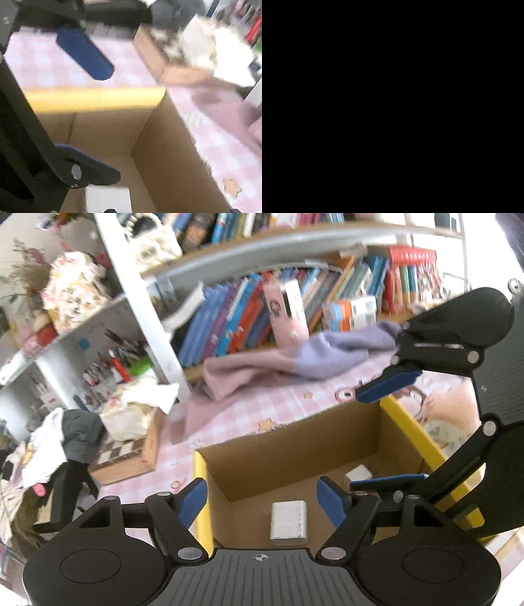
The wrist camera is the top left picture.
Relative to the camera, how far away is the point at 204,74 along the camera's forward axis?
1.724 feet

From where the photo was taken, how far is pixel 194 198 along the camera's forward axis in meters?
0.25

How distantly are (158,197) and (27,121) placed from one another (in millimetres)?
240

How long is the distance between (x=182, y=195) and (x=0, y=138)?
21.7 centimetres

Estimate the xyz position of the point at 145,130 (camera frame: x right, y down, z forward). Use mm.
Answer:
(17, 28, 325)

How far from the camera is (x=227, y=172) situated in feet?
1.32

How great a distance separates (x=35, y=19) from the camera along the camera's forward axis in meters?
0.14

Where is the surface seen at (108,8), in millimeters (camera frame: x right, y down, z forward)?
(-62, -249, 662)

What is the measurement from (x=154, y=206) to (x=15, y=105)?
0.26 metres

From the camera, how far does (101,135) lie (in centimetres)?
30.9

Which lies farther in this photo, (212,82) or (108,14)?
(108,14)

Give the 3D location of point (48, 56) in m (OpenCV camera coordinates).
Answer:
(-0.149, -0.092, 0.469)

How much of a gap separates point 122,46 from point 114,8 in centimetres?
16.0

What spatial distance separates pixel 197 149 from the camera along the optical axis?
0.25 m

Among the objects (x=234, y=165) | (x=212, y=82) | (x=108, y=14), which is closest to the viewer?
(x=234, y=165)

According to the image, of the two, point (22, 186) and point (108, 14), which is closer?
point (22, 186)

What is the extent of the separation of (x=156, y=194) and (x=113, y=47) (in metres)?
0.34

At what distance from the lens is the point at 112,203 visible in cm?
27.4

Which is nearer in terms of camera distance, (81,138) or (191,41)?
(81,138)

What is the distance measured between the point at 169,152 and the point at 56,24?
0.605 ft

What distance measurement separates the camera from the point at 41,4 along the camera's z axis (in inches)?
5.29

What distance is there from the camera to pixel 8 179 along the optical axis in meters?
0.09

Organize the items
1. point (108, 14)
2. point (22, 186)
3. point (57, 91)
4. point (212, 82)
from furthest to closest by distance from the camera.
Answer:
point (108, 14)
point (212, 82)
point (57, 91)
point (22, 186)
